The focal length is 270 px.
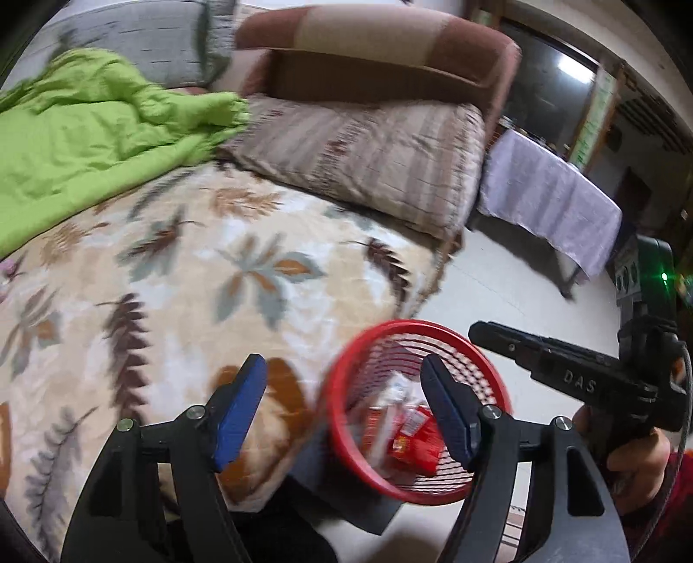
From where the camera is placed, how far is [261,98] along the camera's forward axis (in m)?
0.67

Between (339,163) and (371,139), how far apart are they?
0.09 metres

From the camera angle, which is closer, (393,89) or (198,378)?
(198,378)

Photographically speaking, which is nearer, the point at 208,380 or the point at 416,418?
the point at 208,380

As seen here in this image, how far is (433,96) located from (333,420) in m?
0.66

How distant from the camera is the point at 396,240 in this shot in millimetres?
442

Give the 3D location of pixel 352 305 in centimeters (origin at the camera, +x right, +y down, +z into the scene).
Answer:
(0.9, 2.1, 32.0)

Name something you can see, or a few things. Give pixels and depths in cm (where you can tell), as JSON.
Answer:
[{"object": "striped pillow", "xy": [381, 147], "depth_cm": 46.5}, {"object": "brown headboard", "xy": [368, 48]}, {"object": "green quilt", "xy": [87, 130]}, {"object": "red mesh basket", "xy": [342, 381]}, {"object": "cloth-covered table", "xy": [550, 204], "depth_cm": 124.1}, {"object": "leaf-patterned blanket", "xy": [195, 282], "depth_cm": 27.6}]

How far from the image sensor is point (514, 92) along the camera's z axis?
1.89 metres

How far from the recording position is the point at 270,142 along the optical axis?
53.1 centimetres

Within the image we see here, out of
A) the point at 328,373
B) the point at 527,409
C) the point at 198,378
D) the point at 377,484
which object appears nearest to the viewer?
the point at 377,484

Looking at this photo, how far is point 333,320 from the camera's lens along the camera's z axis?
29.8cm

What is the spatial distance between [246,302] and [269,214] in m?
0.20

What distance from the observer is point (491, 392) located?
26.7 cm

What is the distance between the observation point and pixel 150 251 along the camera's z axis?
29.8cm

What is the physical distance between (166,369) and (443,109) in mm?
646

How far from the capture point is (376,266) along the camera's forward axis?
38.0cm

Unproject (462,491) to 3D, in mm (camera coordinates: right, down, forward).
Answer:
(102, 176, 165)
